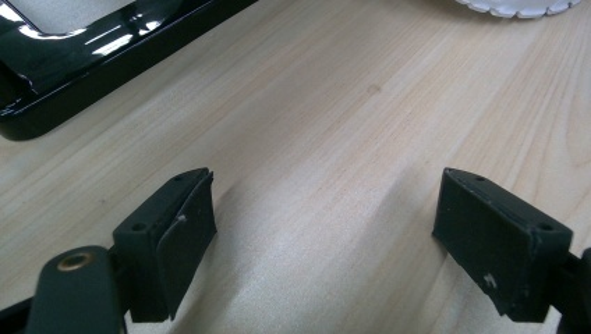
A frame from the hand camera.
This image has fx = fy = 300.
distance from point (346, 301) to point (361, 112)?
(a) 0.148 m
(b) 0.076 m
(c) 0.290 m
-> (b)
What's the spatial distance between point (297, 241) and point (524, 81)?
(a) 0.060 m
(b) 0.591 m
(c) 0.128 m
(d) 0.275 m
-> (c)
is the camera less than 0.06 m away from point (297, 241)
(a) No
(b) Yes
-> (a)
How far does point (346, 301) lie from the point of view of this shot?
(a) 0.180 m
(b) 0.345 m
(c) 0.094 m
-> (c)
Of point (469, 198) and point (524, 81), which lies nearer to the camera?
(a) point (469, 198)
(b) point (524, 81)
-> (a)
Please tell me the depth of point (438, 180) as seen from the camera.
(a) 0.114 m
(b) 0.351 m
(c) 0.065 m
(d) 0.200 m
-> (a)
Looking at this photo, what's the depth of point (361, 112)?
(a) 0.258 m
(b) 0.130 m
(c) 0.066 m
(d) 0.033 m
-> (b)
